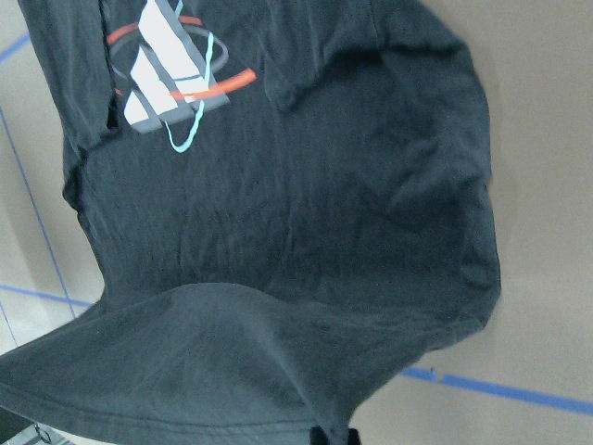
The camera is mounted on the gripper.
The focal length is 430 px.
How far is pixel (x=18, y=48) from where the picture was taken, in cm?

57.4 centimetres

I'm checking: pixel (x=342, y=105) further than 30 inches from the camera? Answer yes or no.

no

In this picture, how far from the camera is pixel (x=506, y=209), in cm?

27.6 centimetres

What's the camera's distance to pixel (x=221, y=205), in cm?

42.9 centimetres

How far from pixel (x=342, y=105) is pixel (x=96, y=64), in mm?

312 millimetres

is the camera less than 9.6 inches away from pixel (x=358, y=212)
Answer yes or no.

no

